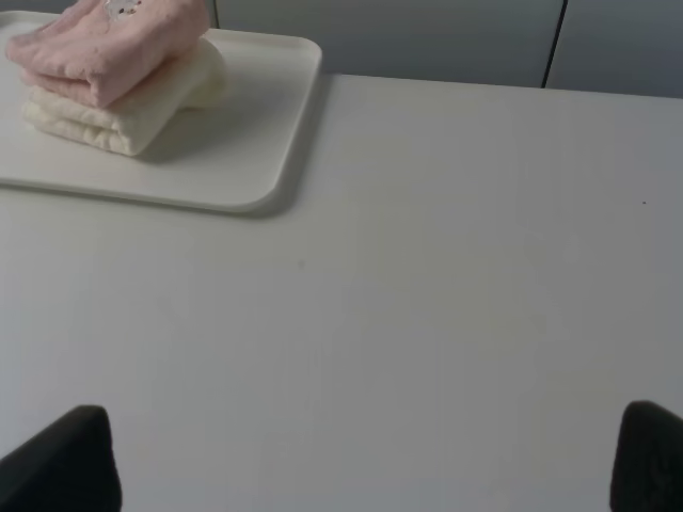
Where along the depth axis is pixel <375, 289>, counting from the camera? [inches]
Approximately 18.7 in.

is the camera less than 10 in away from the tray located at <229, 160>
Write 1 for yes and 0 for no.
0

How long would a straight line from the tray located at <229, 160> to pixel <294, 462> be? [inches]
Approximately 11.4 in.

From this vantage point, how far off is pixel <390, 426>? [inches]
Approximately 15.8 in.

